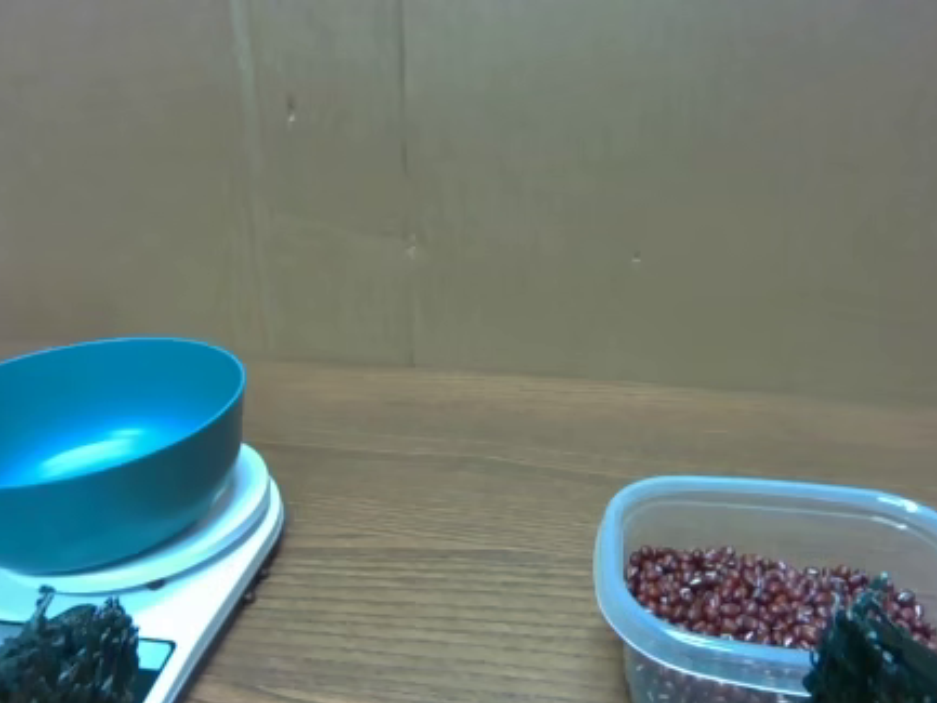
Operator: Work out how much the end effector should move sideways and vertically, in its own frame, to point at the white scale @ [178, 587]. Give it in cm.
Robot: left: 15.0, down: 16.3
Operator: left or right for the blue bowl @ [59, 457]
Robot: left
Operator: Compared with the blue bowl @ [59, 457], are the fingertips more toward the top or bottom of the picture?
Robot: bottom
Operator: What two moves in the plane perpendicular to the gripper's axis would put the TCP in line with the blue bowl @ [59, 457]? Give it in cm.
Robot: left: 25.0, down: 13.9
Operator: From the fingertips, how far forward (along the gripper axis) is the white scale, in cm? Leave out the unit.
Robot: 20.1
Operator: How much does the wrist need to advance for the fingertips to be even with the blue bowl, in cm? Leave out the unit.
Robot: 28.5
